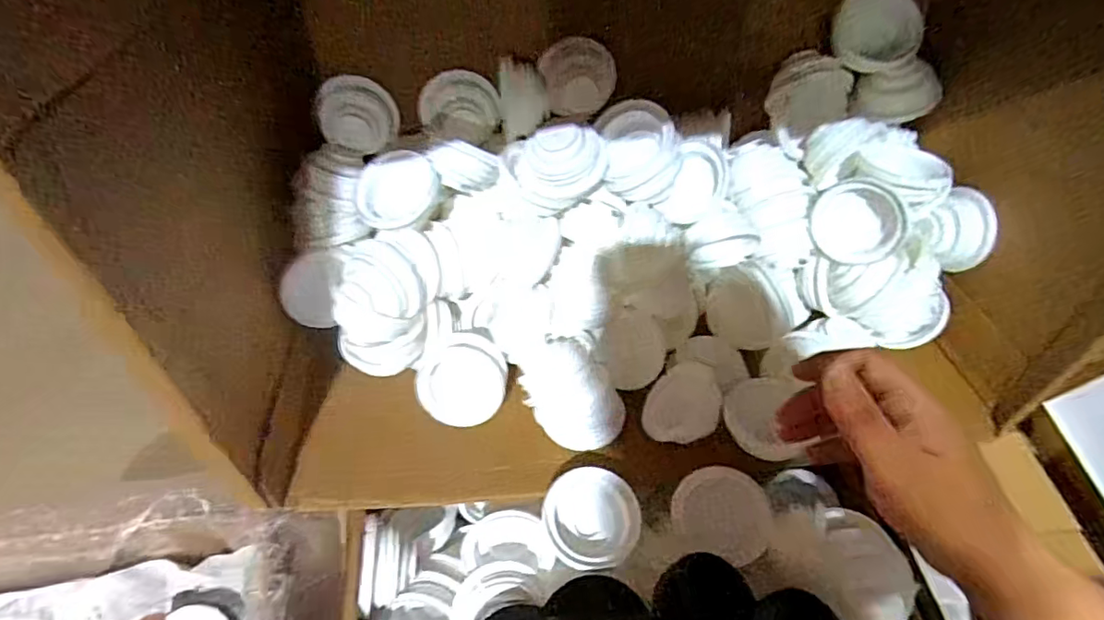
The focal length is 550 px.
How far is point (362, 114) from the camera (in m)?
0.55
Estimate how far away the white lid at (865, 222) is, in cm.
52.8
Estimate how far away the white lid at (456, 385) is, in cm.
52.8
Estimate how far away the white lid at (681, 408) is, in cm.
52.5
